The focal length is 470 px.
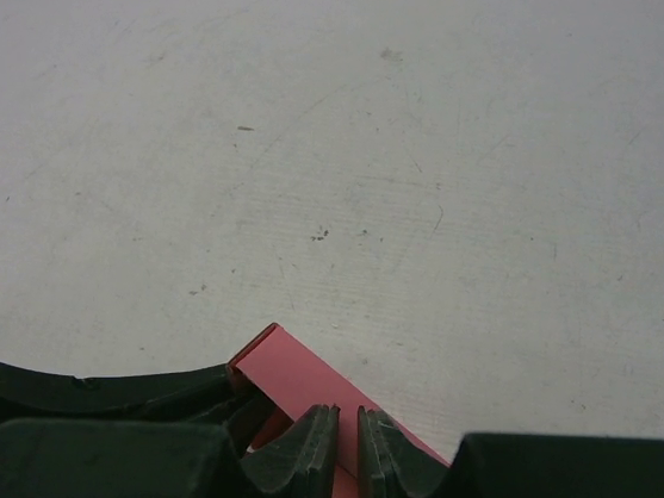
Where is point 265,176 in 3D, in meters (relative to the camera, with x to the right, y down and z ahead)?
(-0.042, -0.046, 0.299)

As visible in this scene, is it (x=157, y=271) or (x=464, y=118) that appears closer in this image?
(x=157, y=271)

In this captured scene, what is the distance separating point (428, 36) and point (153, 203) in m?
0.228

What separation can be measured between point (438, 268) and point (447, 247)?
0.014 meters

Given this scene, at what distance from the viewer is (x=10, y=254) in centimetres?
29.6

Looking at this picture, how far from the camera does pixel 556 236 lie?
0.829 ft

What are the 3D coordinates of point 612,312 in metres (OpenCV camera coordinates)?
(0.140, 0.032, 0.229)

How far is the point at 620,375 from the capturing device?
0.706 ft

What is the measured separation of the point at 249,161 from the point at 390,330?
5.70 inches

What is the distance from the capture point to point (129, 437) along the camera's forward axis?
0.038m

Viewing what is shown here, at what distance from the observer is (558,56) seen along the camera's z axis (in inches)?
12.39

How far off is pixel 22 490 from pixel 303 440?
0.071 meters

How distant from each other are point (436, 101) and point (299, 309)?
0.547 ft

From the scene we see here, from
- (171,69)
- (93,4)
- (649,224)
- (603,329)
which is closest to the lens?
(603,329)

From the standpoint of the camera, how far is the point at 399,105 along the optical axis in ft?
1.025

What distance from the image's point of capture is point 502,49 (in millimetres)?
325

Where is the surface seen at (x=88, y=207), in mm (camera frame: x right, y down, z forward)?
(-157, -27, 306)

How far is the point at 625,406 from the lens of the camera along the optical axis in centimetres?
20.9

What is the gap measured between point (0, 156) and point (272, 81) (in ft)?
0.660

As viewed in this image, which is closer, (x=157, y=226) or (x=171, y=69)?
(x=157, y=226)

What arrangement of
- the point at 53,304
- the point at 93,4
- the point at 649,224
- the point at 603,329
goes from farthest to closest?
the point at 93,4
the point at 53,304
the point at 649,224
the point at 603,329

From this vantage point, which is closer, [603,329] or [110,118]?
[603,329]

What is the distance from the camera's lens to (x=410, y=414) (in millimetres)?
220
